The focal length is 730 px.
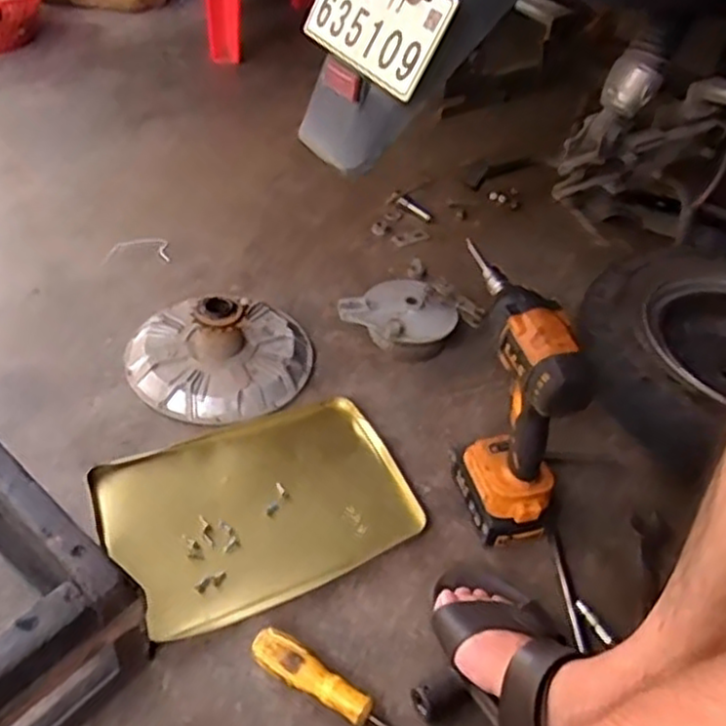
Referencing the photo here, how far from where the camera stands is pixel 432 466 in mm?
820

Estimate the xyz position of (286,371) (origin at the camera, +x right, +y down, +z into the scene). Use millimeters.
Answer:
(-93, 10, 883)

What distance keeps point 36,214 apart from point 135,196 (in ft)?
0.507

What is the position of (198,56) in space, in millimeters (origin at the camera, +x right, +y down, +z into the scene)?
(-399, -744, 1764)

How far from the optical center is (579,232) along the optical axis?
4.288 feet

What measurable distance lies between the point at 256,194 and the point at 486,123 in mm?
444

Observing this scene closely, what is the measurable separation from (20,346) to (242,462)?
1.096ft

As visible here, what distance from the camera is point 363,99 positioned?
70.1cm

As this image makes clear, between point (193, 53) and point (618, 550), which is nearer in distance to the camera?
point (618, 550)

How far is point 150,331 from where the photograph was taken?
910 millimetres

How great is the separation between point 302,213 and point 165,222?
233mm

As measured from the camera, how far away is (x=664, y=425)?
2.664ft

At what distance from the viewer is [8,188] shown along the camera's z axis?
120.4 centimetres

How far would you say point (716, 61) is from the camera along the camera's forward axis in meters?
1.016

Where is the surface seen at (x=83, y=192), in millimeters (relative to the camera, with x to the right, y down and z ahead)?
(-466, -284, 1213)

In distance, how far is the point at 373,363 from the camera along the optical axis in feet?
3.110

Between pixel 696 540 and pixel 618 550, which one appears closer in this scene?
pixel 696 540

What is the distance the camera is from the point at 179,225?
3.721ft

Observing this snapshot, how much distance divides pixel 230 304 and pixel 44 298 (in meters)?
0.286

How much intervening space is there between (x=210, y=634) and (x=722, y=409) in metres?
0.583

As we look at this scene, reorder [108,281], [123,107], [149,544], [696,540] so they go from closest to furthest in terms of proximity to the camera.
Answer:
[696,540] → [149,544] → [108,281] → [123,107]

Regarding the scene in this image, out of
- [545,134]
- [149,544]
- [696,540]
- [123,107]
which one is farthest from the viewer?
[123,107]

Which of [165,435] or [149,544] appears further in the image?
[165,435]
